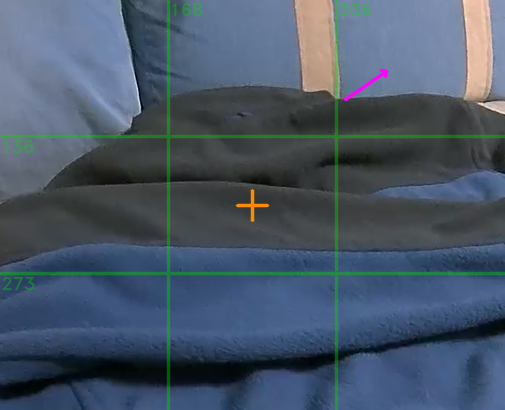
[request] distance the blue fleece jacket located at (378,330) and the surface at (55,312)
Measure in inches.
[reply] 7.2 inches
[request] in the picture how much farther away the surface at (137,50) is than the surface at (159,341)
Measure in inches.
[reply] 11.0 inches
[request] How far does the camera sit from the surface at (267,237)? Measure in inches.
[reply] 14.8 inches
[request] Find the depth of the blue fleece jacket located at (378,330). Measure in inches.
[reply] 11.4 inches
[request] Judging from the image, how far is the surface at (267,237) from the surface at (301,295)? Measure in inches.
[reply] 2.4 inches
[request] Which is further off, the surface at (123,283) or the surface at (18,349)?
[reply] the surface at (123,283)
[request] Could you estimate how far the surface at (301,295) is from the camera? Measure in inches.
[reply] 12.9 inches
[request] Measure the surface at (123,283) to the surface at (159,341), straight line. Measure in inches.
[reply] 2.6 inches
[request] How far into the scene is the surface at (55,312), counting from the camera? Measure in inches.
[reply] 11.7 inches
